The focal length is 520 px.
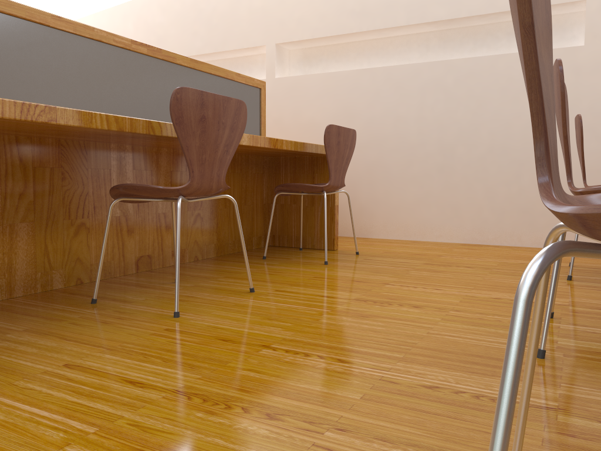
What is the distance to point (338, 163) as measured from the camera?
268 centimetres

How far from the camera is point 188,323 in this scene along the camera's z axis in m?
1.49

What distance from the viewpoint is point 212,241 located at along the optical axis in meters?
2.76

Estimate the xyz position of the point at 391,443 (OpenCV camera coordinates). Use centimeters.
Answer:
(14, 34, 81)

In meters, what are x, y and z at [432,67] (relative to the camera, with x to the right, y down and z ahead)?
(0.88, -1.06, 3.48)

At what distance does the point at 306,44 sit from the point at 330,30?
314 millimetres

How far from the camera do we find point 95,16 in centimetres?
493

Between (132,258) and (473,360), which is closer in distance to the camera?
(473,360)

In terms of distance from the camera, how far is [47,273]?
191cm

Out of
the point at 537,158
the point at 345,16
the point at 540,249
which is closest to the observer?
the point at 537,158

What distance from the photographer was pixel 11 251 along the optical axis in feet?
5.87

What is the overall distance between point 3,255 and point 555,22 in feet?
11.0

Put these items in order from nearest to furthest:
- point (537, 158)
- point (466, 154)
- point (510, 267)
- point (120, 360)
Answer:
1. point (537, 158)
2. point (120, 360)
3. point (510, 267)
4. point (466, 154)

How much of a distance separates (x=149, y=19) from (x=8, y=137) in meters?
3.25

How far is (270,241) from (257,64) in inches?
72.0

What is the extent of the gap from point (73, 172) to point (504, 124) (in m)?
2.56

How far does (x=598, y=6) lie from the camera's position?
3.01 metres

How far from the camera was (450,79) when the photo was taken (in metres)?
3.43

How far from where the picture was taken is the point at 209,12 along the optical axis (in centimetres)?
430

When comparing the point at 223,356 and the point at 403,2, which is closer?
the point at 223,356

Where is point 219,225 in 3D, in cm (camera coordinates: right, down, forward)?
(-44, 0, 281)

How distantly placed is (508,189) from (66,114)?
8.91 ft

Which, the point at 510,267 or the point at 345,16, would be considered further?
the point at 345,16
